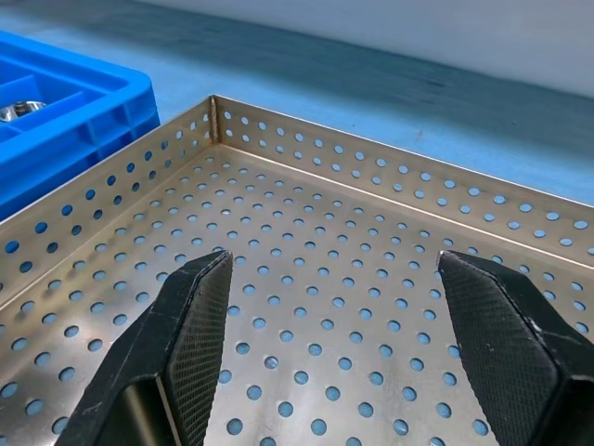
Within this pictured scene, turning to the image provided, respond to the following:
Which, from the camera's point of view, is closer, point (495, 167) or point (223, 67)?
point (495, 167)

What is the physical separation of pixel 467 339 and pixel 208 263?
64mm

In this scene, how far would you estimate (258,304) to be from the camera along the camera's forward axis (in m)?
0.189

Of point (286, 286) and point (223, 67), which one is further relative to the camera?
point (223, 67)

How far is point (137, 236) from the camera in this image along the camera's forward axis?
0.217m

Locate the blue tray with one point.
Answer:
(83, 102)

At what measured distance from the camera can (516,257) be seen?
22.3cm

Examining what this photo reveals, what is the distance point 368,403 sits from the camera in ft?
0.516

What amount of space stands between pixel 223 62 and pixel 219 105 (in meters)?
0.155

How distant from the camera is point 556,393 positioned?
57mm

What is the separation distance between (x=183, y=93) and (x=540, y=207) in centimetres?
30.2

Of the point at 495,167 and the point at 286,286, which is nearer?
the point at 286,286

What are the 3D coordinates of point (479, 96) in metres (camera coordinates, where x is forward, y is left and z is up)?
(0.374, -0.195, 0.132)

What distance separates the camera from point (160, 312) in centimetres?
6.9

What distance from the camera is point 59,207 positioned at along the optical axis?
0.624 ft

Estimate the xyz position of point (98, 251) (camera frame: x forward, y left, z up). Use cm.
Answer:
(20.6, 10.8, -1.5)

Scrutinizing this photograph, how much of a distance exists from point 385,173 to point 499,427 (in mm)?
192

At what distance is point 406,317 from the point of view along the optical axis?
0.188 meters
